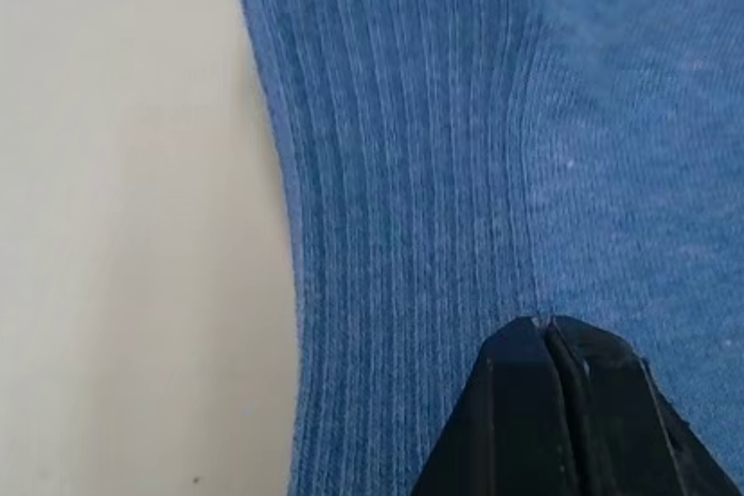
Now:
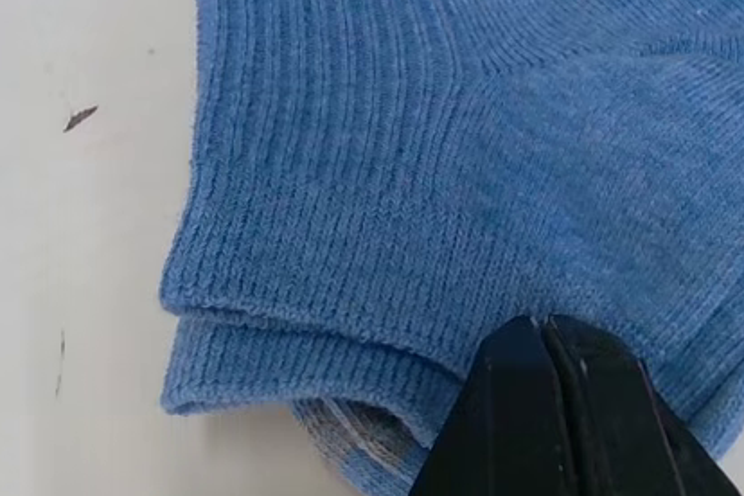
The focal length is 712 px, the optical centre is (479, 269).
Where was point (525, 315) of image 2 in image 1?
moved
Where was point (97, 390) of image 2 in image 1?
out of view
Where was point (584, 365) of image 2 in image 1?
on the gripper
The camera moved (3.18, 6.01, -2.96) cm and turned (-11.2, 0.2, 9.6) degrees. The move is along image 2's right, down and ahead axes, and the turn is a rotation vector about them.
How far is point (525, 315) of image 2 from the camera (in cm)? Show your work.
Match in image 1: it moved, so can't triangulate
Depth ≈ 9.4 cm
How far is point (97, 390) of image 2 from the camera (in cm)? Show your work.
Match in image 1: out of view, so can't triangulate
Depth ≈ 11.2 cm
